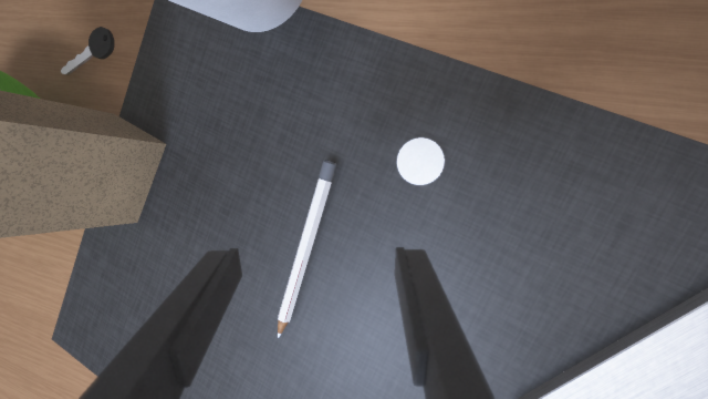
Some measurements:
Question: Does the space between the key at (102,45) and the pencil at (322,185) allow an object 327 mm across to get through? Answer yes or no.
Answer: No

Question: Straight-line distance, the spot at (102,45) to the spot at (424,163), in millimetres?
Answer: 221

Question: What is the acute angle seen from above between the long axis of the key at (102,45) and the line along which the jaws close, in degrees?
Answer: 22

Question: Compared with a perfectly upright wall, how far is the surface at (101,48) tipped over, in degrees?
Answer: 89

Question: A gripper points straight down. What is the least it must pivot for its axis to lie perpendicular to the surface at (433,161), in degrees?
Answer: 0

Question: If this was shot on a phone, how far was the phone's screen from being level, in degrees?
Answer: 17

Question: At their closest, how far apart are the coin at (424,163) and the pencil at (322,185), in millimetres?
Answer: 31

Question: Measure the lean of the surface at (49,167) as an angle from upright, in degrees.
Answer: 0

